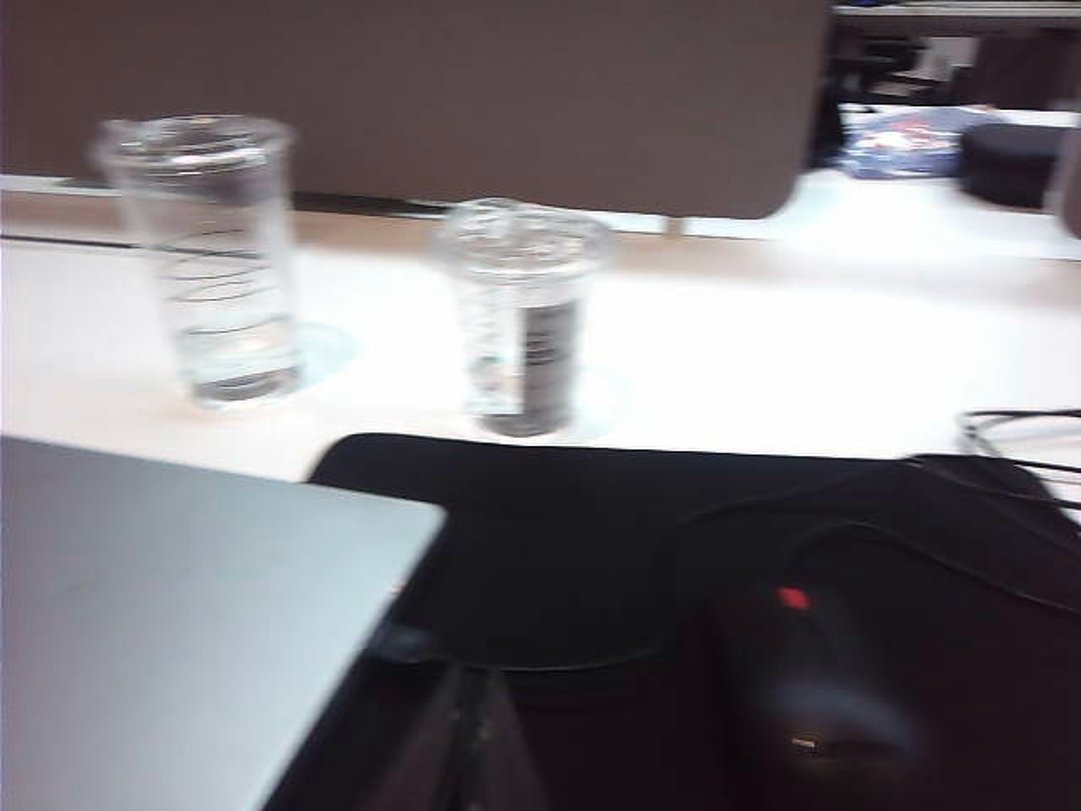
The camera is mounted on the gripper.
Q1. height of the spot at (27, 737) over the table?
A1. 2.5 centimetres

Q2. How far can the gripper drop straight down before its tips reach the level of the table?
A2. 14.8 centimetres

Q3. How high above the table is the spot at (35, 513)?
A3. 2.4 centimetres

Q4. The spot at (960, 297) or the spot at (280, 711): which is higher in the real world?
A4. the spot at (280, 711)

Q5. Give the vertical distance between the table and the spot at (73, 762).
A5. 2.5 centimetres

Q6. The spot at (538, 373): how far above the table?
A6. 4.7 centimetres

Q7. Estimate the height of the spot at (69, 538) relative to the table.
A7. 2.4 centimetres

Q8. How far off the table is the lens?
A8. 22.9 centimetres

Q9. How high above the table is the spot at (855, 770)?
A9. 2.9 centimetres

